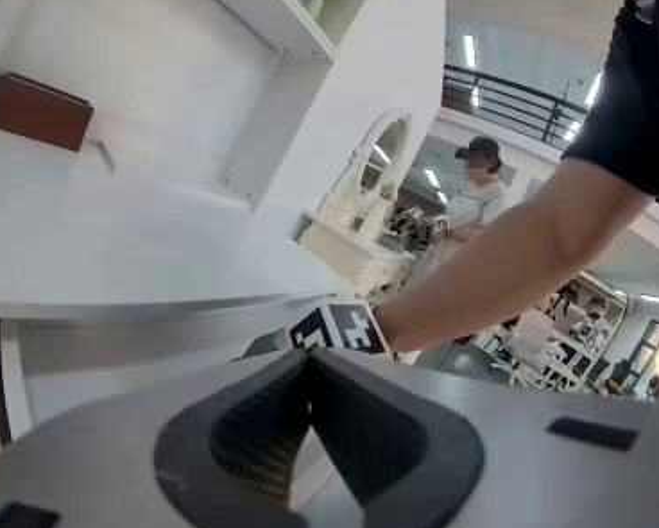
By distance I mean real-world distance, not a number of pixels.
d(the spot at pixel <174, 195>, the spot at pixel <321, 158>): 87 cm
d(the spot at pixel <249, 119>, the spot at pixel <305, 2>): 41 cm
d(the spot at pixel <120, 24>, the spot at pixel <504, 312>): 89 cm
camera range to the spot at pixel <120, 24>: 36 cm
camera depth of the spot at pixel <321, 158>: 124 cm
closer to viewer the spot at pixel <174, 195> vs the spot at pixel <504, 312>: the spot at pixel <504, 312>
